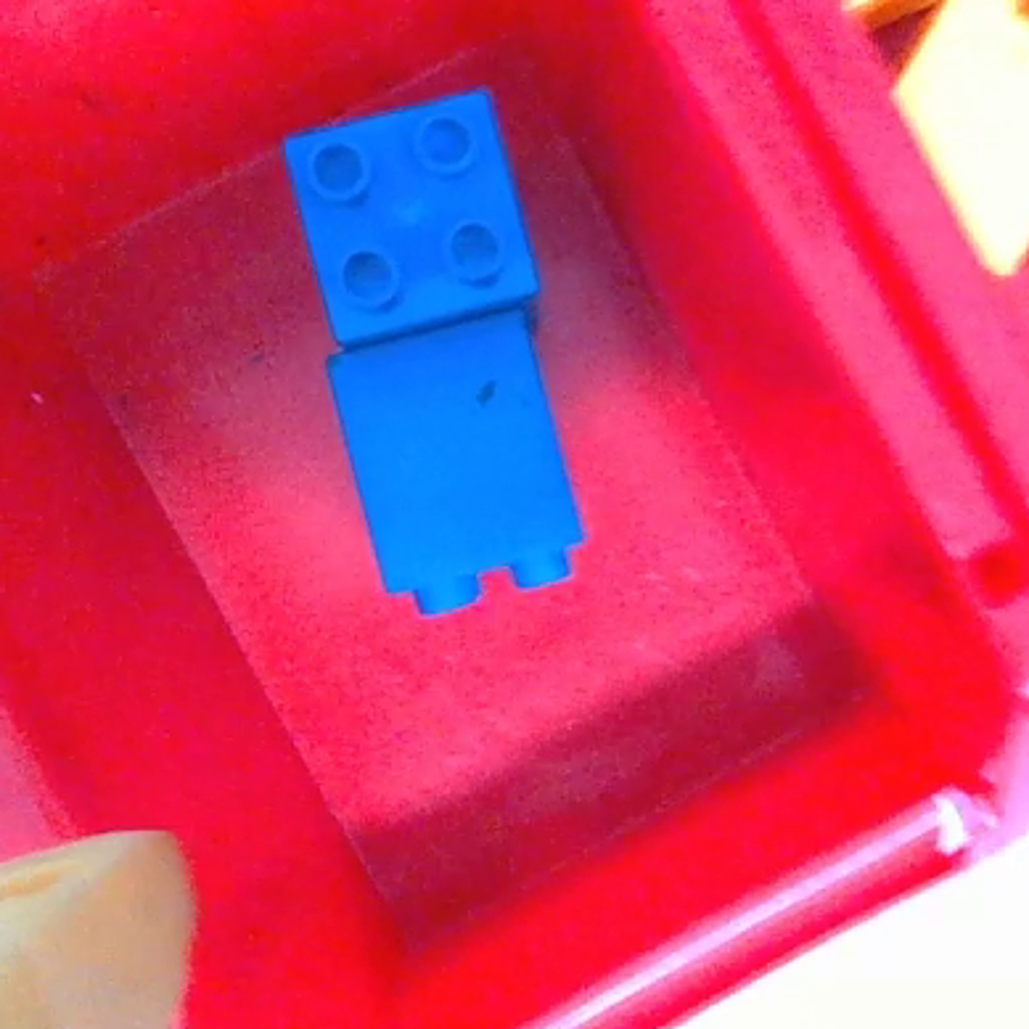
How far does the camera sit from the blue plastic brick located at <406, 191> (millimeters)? I'd say 154 millimeters.
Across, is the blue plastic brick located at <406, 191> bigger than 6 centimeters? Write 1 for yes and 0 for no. 0
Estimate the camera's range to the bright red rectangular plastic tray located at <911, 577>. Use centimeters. Estimated at 13.9 centimeters.
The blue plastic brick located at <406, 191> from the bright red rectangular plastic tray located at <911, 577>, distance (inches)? It comes to 3.6 inches.
